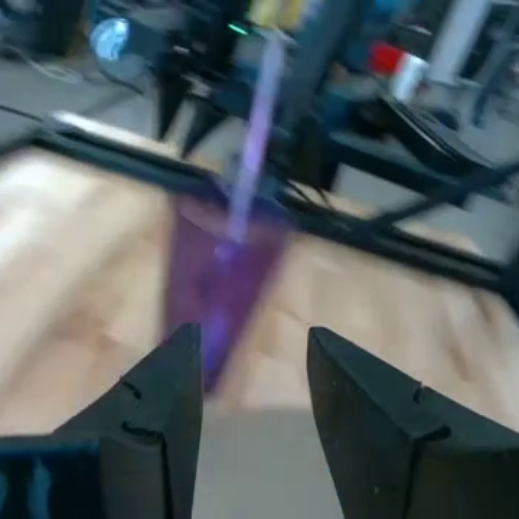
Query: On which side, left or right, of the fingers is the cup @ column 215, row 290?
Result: left
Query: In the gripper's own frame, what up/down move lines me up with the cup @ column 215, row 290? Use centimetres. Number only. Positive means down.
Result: 6.6
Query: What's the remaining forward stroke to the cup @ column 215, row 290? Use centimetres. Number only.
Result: 18.5
